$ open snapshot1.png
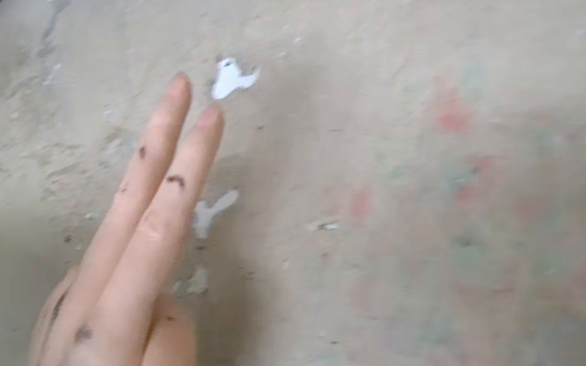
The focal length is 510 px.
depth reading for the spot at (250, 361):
219mm
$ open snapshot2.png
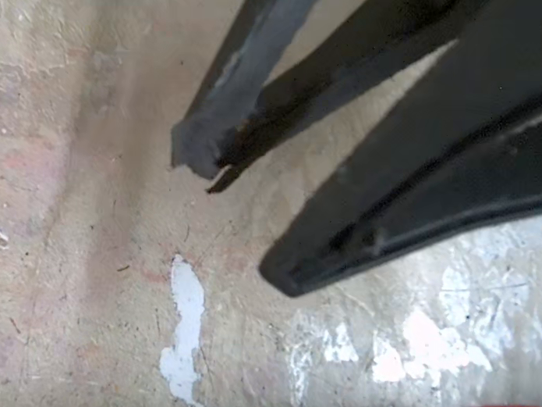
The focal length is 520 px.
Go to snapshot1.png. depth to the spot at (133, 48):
334mm
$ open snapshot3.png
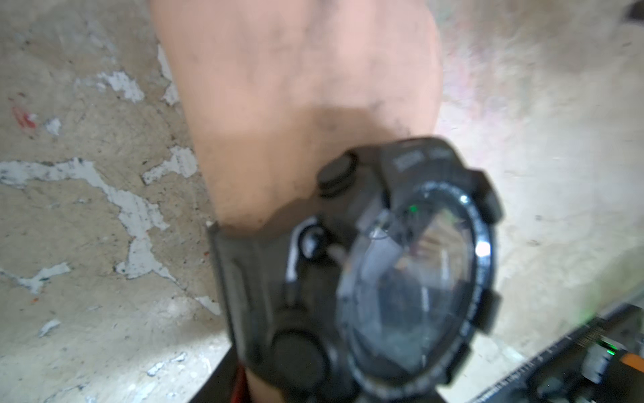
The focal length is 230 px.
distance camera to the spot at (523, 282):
204mm
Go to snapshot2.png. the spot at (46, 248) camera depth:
158mm
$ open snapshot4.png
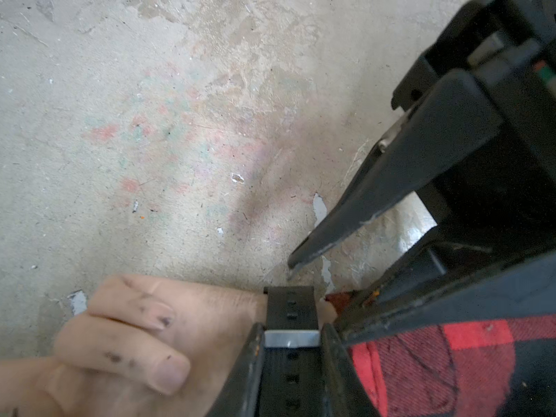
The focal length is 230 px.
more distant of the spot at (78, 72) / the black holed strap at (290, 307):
the spot at (78, 72)
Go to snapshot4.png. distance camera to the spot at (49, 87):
194mm
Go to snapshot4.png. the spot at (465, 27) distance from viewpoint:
71mm
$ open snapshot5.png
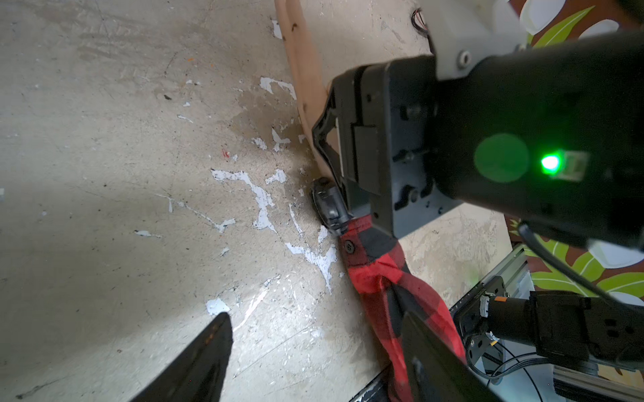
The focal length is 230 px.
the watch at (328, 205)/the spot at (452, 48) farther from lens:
the watch at (328, 205)
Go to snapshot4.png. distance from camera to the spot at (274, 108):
196mm
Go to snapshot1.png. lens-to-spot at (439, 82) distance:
198mm
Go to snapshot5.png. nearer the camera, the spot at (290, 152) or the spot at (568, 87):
the spot at (568, 87)
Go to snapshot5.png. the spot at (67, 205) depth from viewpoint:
139mm
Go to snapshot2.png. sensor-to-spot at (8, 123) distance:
168mm
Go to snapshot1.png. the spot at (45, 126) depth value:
383mm
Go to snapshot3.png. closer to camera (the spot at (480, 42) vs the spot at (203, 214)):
the spot at (203, 214)
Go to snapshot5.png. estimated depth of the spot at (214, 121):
199mm
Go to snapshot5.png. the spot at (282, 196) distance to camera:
224mm
